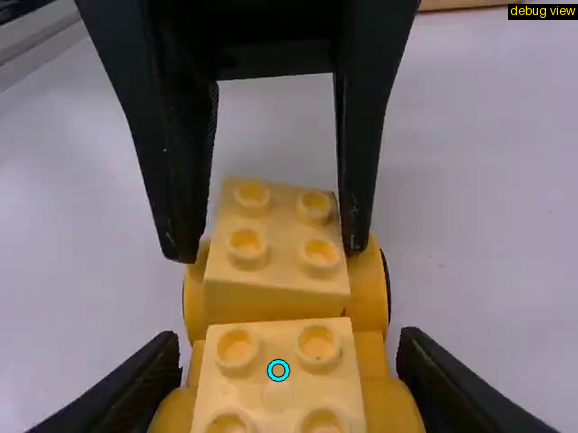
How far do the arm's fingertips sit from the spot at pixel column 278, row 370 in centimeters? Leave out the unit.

2.7

